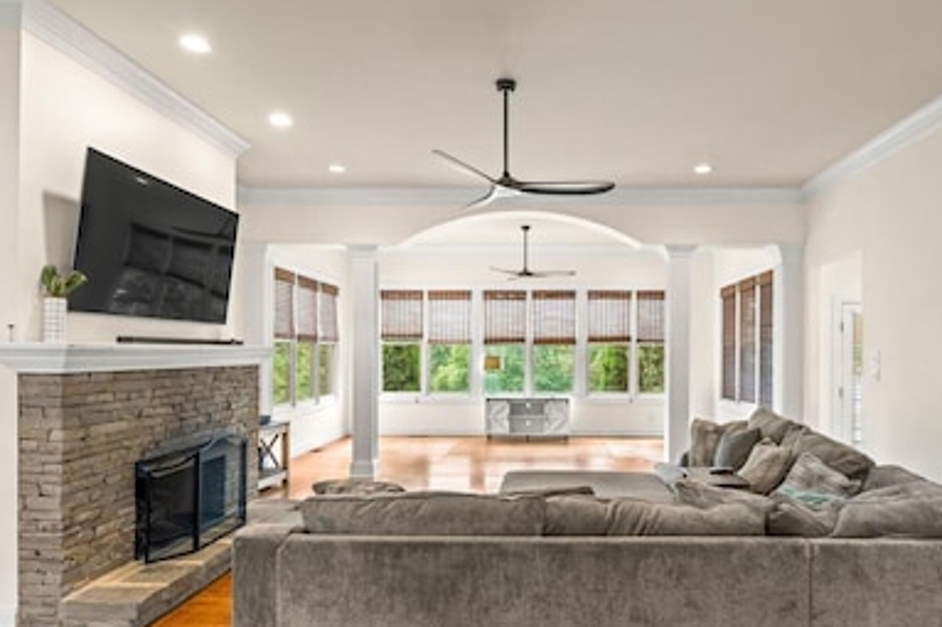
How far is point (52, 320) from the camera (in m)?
3.713
